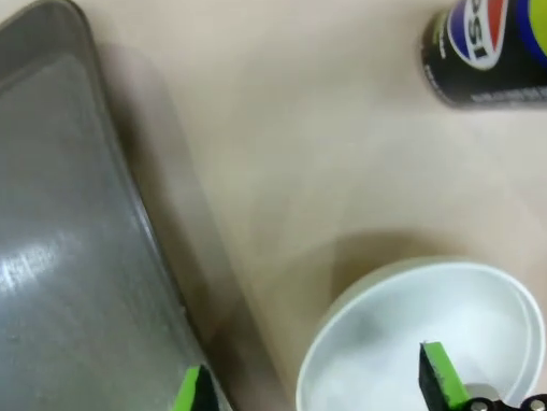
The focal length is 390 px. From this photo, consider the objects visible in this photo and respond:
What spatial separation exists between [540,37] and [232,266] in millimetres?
155

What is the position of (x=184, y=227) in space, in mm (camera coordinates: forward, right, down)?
(180, -42, 10)

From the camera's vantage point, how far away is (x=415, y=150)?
16.9cm

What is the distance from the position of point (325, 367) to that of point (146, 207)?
10.8 centimetres

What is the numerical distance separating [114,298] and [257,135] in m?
0.109

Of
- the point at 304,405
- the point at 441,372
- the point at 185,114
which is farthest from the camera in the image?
the point at 185,114

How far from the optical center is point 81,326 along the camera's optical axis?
190 mm

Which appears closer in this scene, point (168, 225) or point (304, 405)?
point (304, 405)

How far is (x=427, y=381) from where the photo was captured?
11.4cm

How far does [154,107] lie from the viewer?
17.0 cm

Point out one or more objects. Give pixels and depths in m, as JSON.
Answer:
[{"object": "small white bowl", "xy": [460, 314], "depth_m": 0.157}, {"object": "dark can", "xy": [535, 34], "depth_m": 0.072}]

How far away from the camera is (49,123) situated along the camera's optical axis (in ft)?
0.559

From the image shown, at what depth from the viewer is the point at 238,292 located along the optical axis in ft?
0.610

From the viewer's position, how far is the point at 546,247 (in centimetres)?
17.5

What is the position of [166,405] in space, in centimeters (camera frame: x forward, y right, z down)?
(19.8, -6.3, 11.3)

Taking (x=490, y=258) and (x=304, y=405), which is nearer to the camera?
(x=304, y=405)

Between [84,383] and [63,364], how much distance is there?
0.017 metres

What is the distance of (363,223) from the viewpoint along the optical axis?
0.177 m
